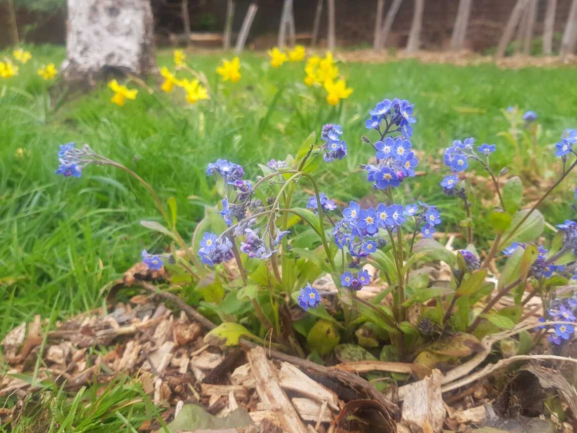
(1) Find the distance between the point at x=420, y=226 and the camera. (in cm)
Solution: 28.9
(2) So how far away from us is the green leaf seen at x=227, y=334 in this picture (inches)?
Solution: 11.3
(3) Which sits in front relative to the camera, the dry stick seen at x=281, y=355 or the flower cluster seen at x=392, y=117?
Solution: flower cluster
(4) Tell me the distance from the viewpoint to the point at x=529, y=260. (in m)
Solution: 0.271
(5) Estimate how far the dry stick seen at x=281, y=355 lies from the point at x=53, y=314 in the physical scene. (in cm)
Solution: 13.1
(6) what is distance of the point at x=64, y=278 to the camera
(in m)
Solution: 0.369
